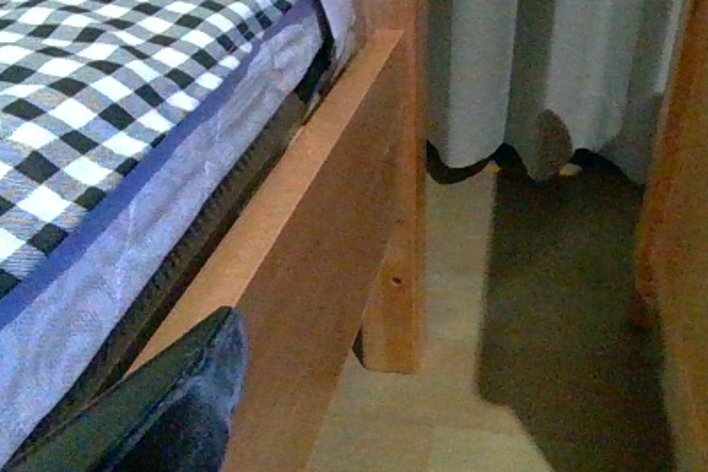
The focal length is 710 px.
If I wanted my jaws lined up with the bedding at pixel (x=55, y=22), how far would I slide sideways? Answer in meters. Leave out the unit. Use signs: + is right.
-0.17
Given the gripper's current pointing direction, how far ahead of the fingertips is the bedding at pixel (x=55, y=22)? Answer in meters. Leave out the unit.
0.21
